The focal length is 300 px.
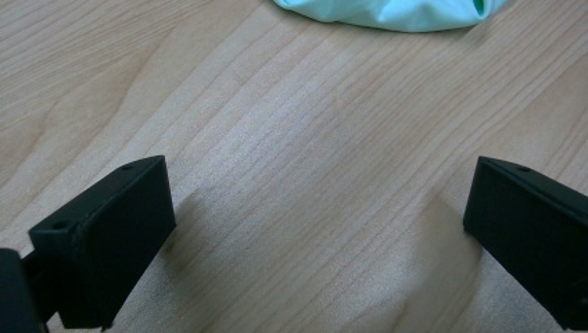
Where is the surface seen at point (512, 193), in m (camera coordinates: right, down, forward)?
(0.050, 0.006, 0.069)

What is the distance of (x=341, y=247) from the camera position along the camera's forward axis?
3.65 inches

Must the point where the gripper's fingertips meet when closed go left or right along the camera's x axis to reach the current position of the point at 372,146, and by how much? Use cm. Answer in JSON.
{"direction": "right", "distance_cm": 1.8}

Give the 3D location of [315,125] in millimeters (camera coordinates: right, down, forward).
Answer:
(8, -15, 110)

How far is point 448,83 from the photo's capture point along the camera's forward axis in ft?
0.387

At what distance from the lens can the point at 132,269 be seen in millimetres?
66

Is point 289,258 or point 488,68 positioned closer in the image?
point 289,258

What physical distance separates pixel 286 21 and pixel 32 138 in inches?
4.26

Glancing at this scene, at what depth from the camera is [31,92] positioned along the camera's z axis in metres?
0.116

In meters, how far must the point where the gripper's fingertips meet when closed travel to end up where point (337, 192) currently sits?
0.014

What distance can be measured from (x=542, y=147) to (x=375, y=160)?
61 millimetres

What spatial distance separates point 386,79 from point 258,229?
7.6cm

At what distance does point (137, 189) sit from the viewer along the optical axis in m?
0.069

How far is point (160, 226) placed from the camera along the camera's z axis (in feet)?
0.257

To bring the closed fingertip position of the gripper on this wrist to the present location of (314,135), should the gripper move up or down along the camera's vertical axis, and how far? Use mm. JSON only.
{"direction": "up", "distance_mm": 19}

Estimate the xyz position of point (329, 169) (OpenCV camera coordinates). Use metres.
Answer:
(0.012, 0.001, 0.103)

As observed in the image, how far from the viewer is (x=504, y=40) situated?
0.127 meters

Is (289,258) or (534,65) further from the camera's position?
(534,65)

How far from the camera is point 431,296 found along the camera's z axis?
3.43 inches

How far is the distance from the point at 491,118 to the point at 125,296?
0.128 m

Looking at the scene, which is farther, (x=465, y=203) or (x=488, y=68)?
(x=488, y=68)

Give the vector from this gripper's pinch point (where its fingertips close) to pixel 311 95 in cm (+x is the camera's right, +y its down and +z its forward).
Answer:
(-0.3, -3.5, 0.2)

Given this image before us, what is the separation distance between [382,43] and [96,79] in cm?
11.7

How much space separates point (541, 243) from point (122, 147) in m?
0.123

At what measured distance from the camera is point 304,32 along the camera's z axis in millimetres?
129
